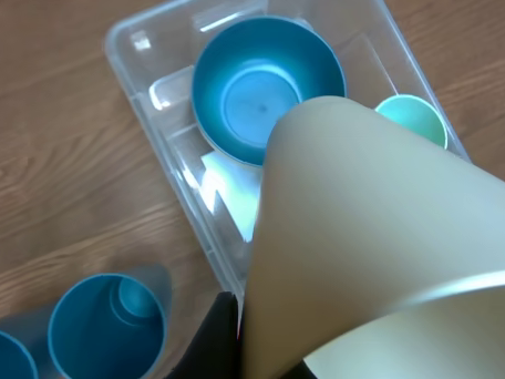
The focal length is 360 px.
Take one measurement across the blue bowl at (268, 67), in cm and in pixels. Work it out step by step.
True span ≈ 16.8 cm
Edges: (202, 130), (317, 35)
Span in the image = sqrt((317 - 202)^2 + (130 - 35)^2) = 149 px
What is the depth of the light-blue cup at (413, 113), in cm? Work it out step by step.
True span ≈ 6.6 cm
Edges: (387, 99), (446, 131)
Span in the image = sqrt((446 - 387)^2 + (131 - 99)^2) = 67 px
Distance = focal length * true span / span in the image = 360 * 6.6 / 67 = 35.5 cm
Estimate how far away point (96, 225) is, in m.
0.450
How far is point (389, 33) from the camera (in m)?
0.374
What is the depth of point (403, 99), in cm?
34.8
